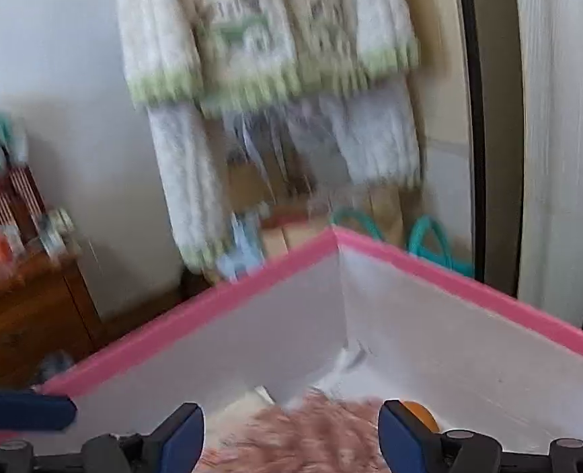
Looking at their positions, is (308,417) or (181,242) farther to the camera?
(181,242)

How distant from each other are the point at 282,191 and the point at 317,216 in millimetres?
422

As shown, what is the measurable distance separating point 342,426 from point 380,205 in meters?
0.916

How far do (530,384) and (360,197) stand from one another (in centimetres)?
88.7

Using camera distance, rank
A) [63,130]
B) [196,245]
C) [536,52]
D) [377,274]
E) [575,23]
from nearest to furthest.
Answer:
1. [377,274]
2. [575,23]
3. [536,52]
4. [196,245]
5. [63,130]

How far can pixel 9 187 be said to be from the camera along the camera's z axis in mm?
1093

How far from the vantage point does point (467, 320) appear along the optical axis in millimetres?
242

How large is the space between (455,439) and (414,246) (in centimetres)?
77.4

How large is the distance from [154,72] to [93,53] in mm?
641

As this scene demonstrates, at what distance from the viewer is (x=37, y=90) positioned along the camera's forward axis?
1.195m

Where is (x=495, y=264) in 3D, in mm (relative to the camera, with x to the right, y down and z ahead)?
(505, 60, 1172)

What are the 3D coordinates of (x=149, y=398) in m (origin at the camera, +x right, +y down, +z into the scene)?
(-0.076, 0.085, 0.250)

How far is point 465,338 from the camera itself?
0.247m

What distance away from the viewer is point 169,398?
0.258m

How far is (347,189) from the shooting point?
1123 millimetres

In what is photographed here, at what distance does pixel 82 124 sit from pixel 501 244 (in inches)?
45.62

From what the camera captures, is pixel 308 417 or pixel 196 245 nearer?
pixel 308 417

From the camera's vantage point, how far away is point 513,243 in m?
1.178

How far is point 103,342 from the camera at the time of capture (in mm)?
1121

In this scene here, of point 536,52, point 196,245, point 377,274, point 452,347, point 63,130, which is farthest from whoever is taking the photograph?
point 63,130

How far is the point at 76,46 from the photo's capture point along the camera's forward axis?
1221mm

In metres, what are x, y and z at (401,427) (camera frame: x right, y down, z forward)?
(0.026, 0.044, 0.108)

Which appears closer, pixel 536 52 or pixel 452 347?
pixel 452 347
